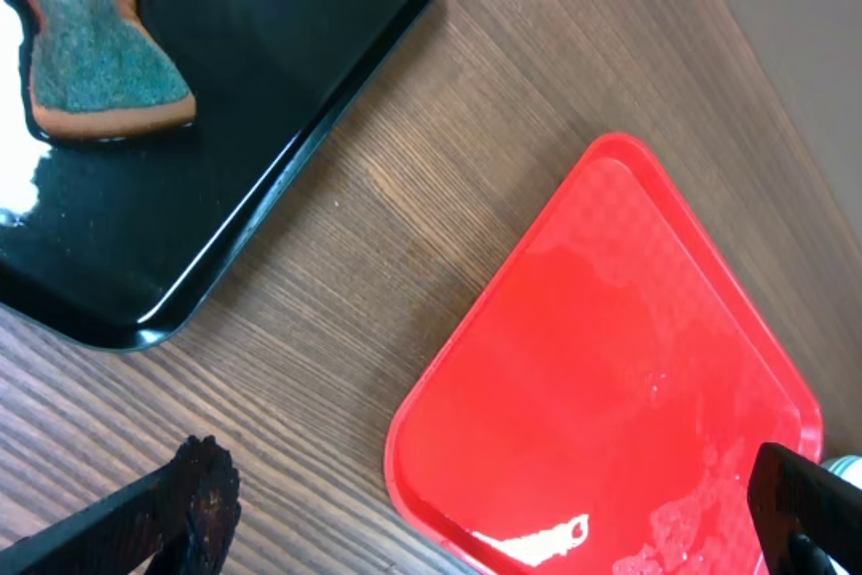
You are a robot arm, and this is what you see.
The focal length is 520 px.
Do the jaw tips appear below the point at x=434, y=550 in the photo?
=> No.
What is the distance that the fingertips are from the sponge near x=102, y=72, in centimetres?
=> The sponge near x=102, y=72 is 20.9 centimetres away.
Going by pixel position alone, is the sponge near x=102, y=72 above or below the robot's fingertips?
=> The sponge near x=102, y=72 appears above the robot's fingertips in the picture.
